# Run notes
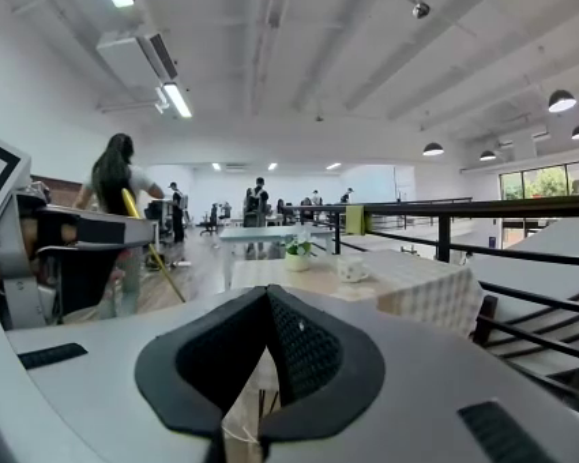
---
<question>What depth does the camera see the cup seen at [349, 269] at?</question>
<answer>approx. 0.79 m</answer>
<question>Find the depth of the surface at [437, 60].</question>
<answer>approx. 2.51 m</answer>
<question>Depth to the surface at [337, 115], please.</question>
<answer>approx. 4.73 m</answer>
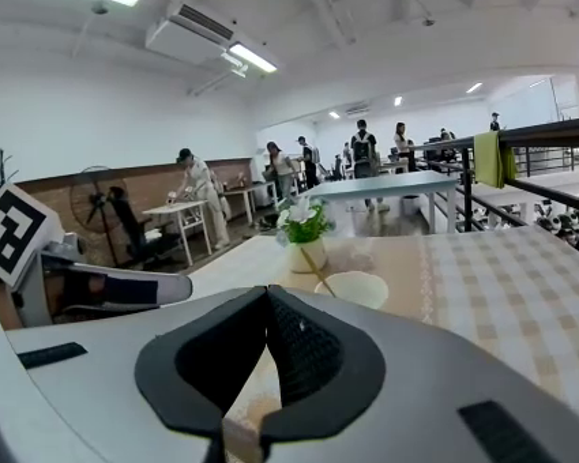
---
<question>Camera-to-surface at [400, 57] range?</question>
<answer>approx. 2.76 m</answer>
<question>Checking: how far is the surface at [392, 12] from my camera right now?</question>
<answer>approx. 2.13 m</answer>
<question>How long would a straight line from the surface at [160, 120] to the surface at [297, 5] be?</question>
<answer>approx. 2.84 m</answer>
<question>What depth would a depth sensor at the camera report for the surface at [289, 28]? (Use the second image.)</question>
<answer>approx. 2.35 m</answer>
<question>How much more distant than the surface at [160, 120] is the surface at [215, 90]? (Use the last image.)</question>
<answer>approx. 0.85 m</answer>
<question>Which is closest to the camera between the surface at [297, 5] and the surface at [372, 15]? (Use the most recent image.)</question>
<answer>the surface at [297, 5]</answer>
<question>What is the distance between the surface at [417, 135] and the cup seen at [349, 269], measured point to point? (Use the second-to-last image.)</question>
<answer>approx. 6.28 m</answer>
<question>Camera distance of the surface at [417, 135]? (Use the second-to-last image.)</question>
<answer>approx. 5.15 m</answer>
